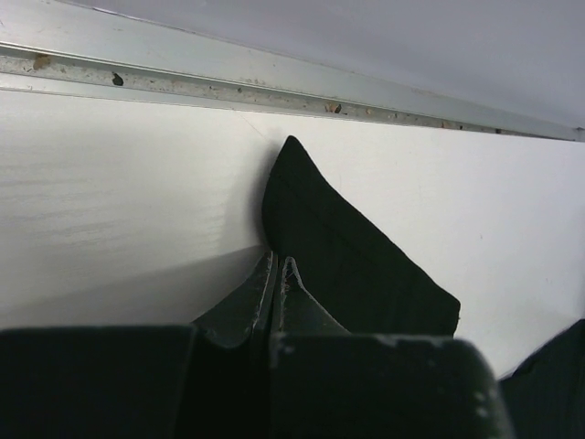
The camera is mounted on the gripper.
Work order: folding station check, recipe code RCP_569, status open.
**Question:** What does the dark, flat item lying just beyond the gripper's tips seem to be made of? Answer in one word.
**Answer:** Fabric

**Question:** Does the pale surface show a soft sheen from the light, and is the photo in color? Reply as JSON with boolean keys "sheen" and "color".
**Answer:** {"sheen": true, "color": true}

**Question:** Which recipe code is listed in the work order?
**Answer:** The work order lists recipe code RCP_569.

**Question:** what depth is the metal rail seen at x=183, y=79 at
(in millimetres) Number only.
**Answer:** 159

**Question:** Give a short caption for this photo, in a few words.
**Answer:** Gripper over dark cloth on white surface

